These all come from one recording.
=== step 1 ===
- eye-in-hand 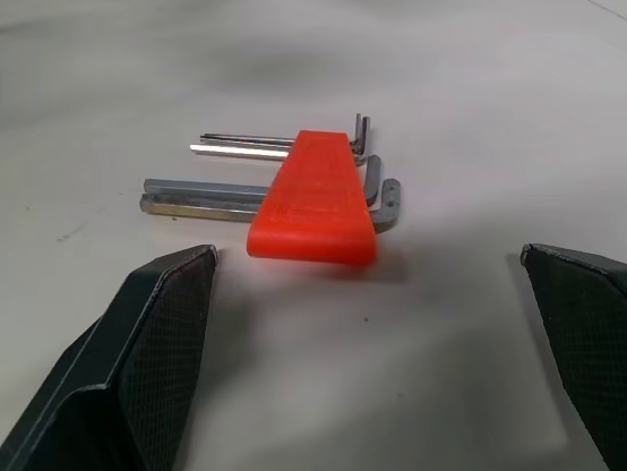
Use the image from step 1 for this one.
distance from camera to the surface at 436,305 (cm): 10.0
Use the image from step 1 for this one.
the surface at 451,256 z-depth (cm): 10.9
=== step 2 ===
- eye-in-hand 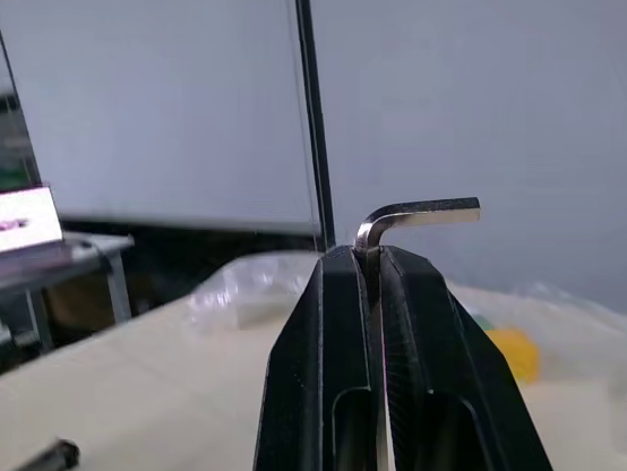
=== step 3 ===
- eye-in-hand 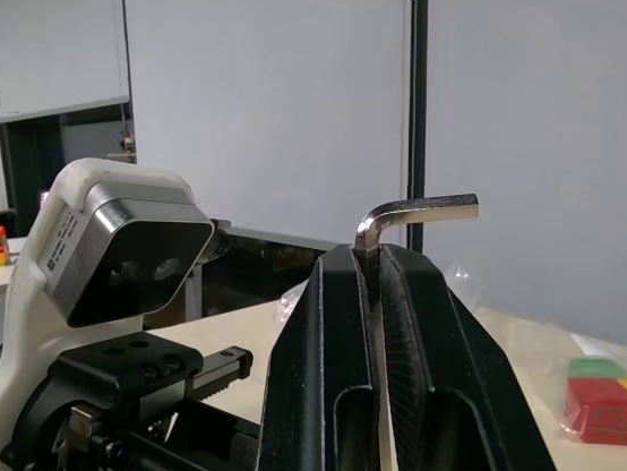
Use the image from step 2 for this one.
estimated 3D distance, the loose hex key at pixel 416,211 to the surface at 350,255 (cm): 1.8
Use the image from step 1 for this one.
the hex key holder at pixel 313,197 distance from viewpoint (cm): 10.6
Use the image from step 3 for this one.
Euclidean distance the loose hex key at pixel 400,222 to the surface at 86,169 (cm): 8.4
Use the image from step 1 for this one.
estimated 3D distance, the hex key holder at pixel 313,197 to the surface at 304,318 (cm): 2.9
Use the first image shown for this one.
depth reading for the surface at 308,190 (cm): 10.8
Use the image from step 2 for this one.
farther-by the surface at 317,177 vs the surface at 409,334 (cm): 91.0
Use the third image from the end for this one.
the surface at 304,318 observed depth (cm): 9.7
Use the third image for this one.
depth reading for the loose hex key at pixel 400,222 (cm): 9.5
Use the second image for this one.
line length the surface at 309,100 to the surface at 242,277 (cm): 47.5
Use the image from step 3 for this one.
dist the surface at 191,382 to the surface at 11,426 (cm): 5.3
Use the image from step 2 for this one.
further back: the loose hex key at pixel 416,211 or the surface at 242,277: surface at 242,277
